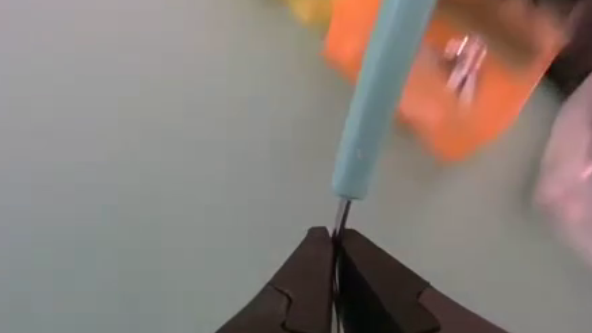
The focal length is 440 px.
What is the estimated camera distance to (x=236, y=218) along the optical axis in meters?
0.288

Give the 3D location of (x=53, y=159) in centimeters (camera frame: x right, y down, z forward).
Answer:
(-14.7, -0.4, 26.3)

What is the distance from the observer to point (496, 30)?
0.570 metres

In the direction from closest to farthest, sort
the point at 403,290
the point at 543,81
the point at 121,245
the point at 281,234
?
the point at 403,290 < the point at 121,245 < the point at 281,234 < the point at 543,81

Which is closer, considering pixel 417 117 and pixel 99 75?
pixel 99 75

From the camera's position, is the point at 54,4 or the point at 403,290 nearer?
the point at 403,290

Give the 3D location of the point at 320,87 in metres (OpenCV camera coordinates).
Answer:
(0.022, -0.072, 0.402)

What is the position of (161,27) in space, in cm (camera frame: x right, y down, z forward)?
(-11.3, -11.7, 36.9)

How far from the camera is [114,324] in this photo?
22.4 cm

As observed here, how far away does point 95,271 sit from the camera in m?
0.235

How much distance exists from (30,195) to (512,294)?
34.5 centimetres

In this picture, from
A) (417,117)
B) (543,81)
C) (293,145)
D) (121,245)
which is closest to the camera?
(121,245)

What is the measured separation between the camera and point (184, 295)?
24.6cm

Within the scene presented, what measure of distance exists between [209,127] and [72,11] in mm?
144

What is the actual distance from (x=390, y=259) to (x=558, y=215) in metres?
0.403

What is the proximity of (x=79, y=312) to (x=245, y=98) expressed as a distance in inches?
7.92

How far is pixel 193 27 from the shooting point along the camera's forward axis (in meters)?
0.384

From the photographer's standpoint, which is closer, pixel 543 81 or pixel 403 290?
pixel 403 290

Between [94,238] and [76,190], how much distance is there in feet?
0.111

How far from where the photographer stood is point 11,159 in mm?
254

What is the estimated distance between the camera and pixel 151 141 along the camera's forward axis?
0.298 metres

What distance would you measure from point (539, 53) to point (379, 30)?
0.536 meters

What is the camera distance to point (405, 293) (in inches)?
2.80
